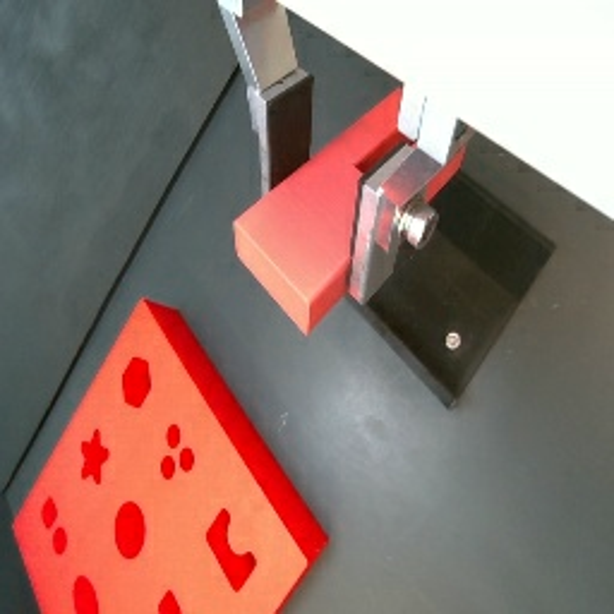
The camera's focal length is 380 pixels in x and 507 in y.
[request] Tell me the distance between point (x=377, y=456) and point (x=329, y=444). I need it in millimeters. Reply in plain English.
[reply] The distance of point (x=377, y=456) from point (x=329, y=444) is about 41 millimetres.
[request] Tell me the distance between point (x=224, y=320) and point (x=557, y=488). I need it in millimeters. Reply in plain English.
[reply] The distance of point (x=224, y=320) from point (x=557, y=488) is about 291 millimetres.
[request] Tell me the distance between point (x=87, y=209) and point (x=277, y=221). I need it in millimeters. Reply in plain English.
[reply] The distance of point (x=87, y=209) from point (x=277, y=221) is about 339 millimetres.
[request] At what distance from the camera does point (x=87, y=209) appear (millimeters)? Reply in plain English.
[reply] In camera coordinates, point (x=87, y=209) has a depth of 399 millimetres.
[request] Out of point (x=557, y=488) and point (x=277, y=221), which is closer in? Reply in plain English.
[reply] Between point (x=557, y=488) and point (x=277, y=221), the one more in the foreground is point (x=277, y=221).
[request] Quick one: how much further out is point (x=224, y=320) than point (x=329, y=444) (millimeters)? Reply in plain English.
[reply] The difference in camera distance, point (x=224, y=320) minus point (x=329, y=444), is 55 millimetres.
